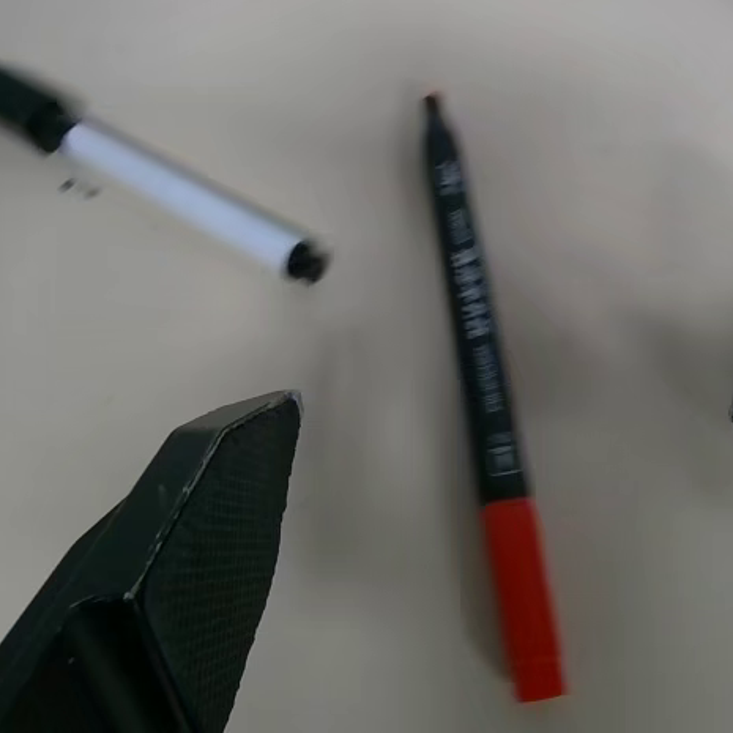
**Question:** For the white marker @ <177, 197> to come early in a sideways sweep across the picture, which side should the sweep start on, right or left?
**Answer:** Left

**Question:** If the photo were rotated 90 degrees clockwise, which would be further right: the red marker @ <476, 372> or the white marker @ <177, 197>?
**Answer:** The white marker

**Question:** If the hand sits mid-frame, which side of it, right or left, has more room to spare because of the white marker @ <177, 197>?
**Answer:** Right

